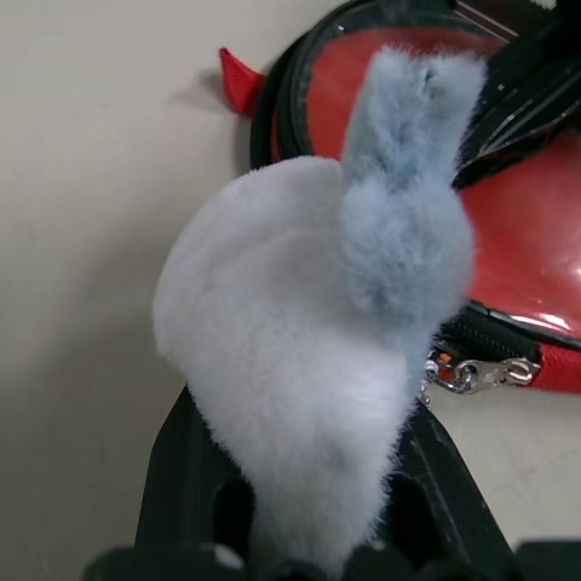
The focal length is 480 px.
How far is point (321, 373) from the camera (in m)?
0.056
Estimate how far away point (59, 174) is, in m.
0.145
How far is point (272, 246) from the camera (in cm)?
6.7
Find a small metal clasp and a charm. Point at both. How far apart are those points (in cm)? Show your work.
Small metal clasp: at (469, 374), depth ≈ 12.1 cm
Charm: at (305, 364), depth ≈ 5.6 cm
Difference in the image plane ≈ 5.3 cm
Depth difference = 12.1 - 5.6 = 6.5 cm
Total distance = √(difference in the image plane² + depth difference²) = √(5.3² + 6.5²) = 8.4 cm
